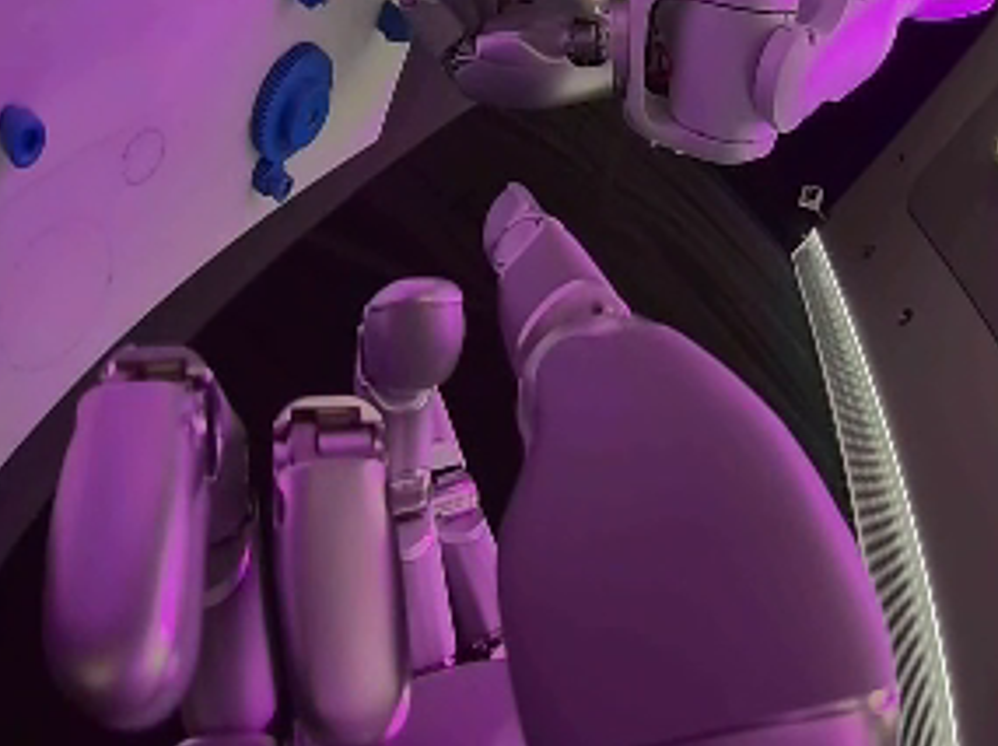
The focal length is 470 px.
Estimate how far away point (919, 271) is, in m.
1.68
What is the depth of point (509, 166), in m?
1.30
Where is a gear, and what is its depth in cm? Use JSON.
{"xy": [295, 92], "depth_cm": 22.3}
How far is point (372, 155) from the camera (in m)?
0.43
